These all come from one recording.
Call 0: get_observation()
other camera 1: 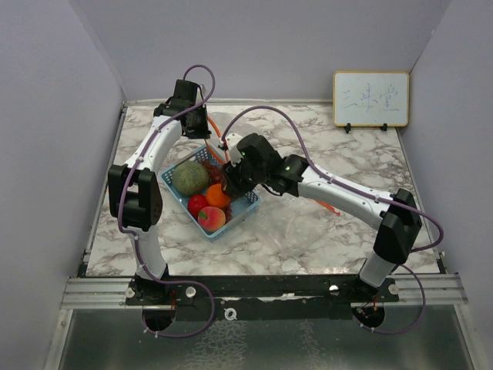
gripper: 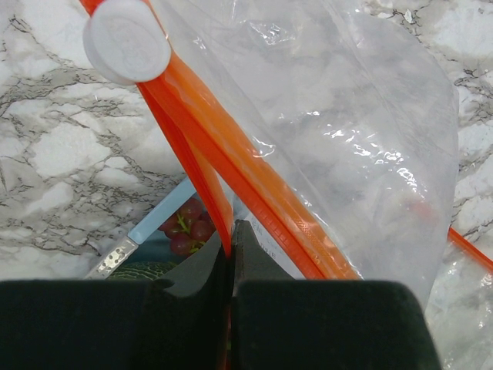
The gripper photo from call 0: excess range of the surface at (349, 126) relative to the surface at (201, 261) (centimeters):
21.4
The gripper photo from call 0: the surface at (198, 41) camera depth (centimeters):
25.4
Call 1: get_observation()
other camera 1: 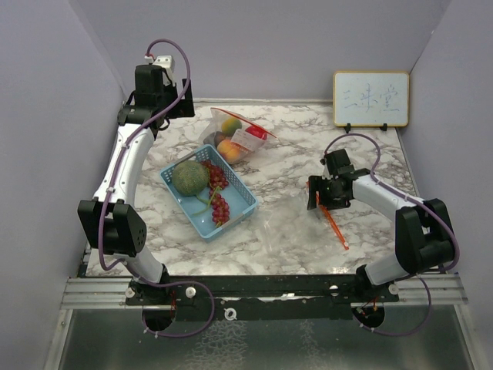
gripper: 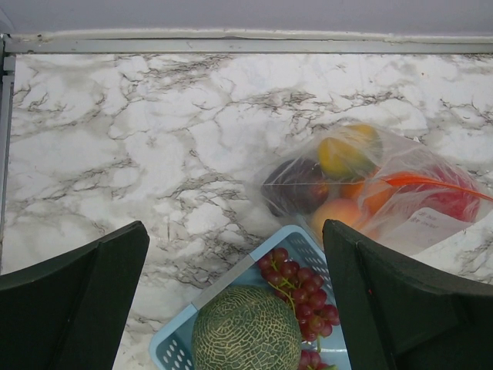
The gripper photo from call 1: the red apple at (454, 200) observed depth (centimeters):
28.2
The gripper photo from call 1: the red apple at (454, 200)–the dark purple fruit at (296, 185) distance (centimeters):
16.4
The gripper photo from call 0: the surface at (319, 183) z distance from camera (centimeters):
31.6
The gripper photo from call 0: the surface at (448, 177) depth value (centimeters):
35.3
